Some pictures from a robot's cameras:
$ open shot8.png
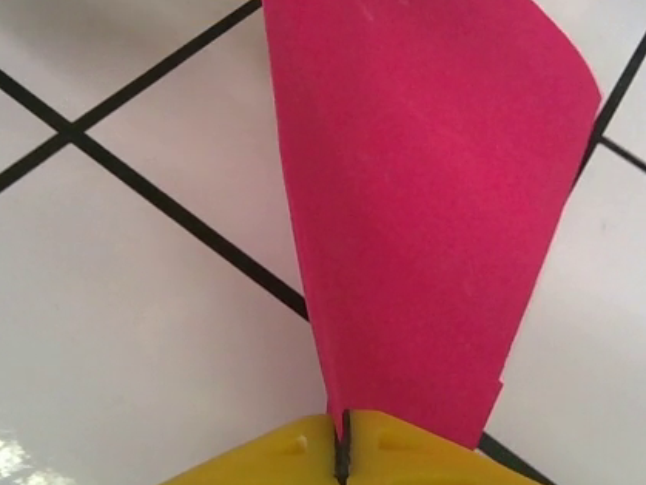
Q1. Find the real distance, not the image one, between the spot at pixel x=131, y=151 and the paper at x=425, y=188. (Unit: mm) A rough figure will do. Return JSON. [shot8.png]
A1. {"result_mm": 68}

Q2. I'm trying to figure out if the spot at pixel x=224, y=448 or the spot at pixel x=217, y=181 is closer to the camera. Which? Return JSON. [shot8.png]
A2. {"result": "spot at pixel x=224, y=448"}

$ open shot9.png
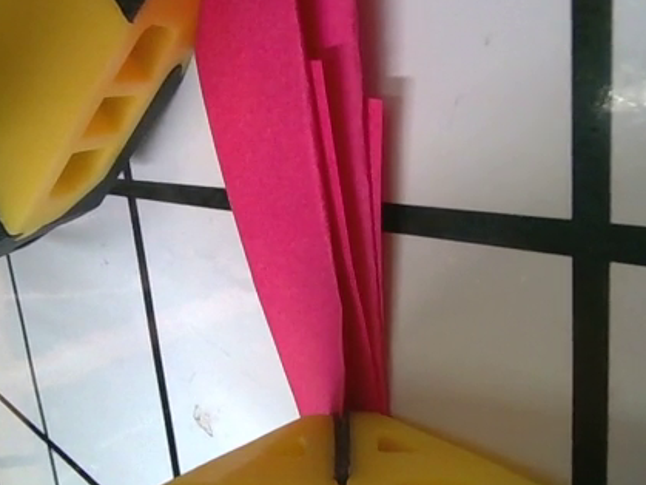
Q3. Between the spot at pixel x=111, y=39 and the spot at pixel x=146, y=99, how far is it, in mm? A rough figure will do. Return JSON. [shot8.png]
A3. {"result_mm": 22}

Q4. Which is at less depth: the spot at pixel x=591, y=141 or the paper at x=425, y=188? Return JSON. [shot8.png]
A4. {"result": "paper at x=425, y=188"}

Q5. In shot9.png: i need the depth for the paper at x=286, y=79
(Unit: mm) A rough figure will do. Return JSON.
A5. {"result_mm": 81}

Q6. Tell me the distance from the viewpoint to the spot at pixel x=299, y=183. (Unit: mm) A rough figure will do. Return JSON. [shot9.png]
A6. {"result_mm": 84}

